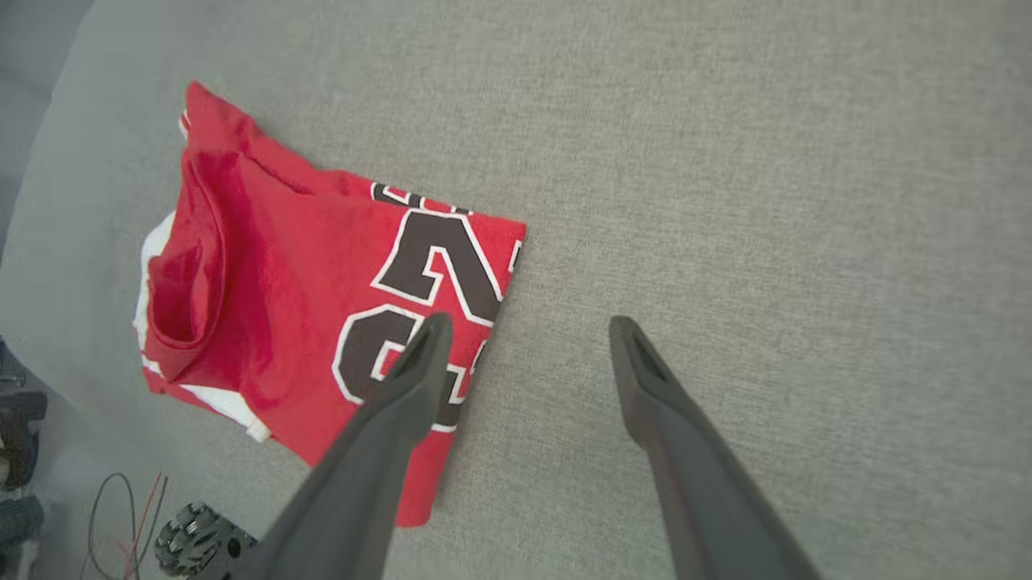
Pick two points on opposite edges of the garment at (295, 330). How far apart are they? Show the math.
Physical size ≈ 14.9 cm
Edges: (251, 434), (362, 177)
Apparent size = √((362 − 251)² + (434 − 177)²) = 280 px
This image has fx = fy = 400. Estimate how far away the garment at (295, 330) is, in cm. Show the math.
Depth = focal length × physical size / apparent size = 400 × 14.9 / 280 = 21.3 cm
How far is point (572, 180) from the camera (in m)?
0.180
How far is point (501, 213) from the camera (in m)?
0.190
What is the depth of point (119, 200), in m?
0.311
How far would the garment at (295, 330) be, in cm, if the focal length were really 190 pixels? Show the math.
Depth = focal length × physical size / apparent size = 190 × 14.9 / 280 = 10.1 cm
